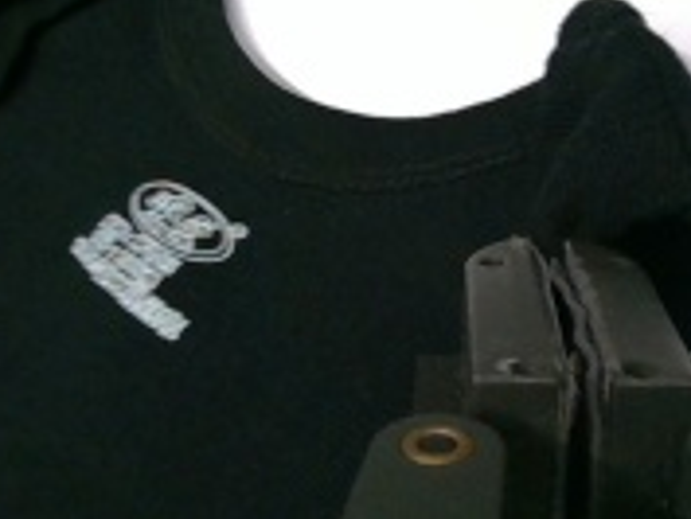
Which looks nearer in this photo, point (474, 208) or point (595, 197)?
point (595, 197)

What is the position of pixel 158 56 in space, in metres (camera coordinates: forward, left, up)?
(0.178, 0.037, 0.041)

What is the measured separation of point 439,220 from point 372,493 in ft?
0.226

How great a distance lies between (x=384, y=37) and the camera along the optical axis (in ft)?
0.536

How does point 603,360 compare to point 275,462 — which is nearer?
point 603,360

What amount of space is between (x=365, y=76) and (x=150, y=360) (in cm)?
6.5

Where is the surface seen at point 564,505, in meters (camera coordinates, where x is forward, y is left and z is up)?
(0.076, -0.020, -0.022)

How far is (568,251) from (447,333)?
0.068 feet

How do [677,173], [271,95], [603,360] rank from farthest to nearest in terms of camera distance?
[271,95], [677,173], [603,360]

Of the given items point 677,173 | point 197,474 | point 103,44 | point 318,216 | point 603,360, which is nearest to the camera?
point 603,360

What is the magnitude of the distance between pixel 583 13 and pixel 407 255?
0.048m

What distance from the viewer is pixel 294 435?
0.114 meters

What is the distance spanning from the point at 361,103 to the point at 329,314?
5.0 cm

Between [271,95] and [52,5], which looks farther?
[52,5]

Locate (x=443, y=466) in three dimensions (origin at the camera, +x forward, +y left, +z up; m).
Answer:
(0.067, -0.008, -0.016)

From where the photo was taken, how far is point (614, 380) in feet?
0.230

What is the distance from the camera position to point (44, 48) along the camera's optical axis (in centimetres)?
19.1

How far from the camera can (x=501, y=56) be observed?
0.500 ft

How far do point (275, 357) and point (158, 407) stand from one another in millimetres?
19

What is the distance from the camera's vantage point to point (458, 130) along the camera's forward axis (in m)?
0.140

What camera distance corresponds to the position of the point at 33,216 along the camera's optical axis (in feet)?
0.560

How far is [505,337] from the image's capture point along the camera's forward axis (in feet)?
0.268

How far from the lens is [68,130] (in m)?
0.178
